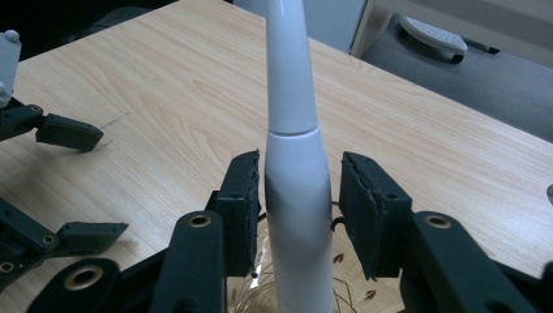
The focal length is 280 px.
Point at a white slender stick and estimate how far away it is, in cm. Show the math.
Pixel: (291, 98)
Endpoints: (265, 157), (325, 155)
Size in pixels = sqrt((325 - 265)^2 + (157 - 155)^2) = 60 px
True size ≈ 1.8 cm
Depth = focal length * true size / size in pixels = 280 * 1.8 / 60 = 8.4 cm
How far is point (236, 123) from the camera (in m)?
0.285
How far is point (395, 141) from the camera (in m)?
0.292
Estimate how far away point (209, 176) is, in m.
0.243
